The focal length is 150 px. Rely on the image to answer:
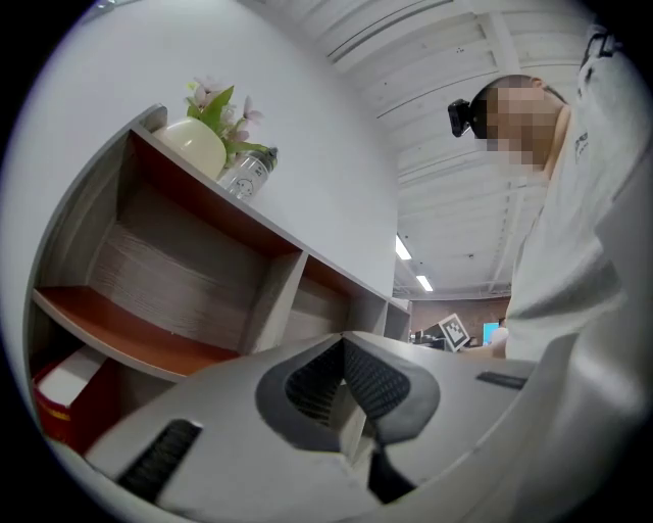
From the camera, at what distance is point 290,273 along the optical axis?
0.24m

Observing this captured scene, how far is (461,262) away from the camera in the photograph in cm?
284.6

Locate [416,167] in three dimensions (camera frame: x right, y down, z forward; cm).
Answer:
(96.8, -106.7, 149.4)

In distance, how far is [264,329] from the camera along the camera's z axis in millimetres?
214

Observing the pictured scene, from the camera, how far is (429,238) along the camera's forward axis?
254.3cm

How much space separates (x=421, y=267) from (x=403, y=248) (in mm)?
1763

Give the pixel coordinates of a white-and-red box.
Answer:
(62, 385)

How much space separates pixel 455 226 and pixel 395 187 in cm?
179.4

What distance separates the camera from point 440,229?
2.25m

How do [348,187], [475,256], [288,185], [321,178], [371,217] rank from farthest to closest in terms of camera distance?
[475,256]
[371,217]
[348,187]
[321,178]
[288,185]

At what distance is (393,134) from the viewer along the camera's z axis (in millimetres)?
1249

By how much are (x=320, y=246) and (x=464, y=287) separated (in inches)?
209.63

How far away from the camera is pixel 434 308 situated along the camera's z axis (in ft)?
13.62

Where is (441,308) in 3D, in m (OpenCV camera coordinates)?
(3.312, 1.523, 4.024)

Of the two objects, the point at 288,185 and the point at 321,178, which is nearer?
the point at 288,185

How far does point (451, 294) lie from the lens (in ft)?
12.95

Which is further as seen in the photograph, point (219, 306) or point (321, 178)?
point (321, 178)

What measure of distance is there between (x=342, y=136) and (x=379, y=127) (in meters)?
0.89
